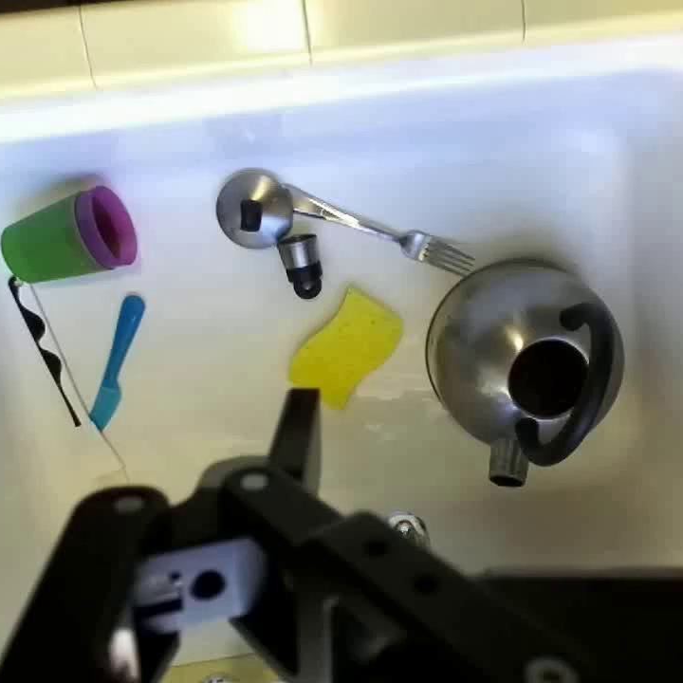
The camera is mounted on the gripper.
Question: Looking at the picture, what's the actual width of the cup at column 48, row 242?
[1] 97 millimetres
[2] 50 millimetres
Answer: 2

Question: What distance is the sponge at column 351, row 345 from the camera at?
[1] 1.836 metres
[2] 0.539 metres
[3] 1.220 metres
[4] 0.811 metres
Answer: 2

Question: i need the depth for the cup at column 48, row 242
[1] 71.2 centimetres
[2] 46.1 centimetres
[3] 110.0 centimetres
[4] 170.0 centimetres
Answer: 2

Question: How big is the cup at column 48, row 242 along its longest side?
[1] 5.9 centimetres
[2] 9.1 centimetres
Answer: 2

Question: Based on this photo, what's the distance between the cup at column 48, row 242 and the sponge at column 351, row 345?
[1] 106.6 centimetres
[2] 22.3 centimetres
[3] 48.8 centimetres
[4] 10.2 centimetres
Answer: 2

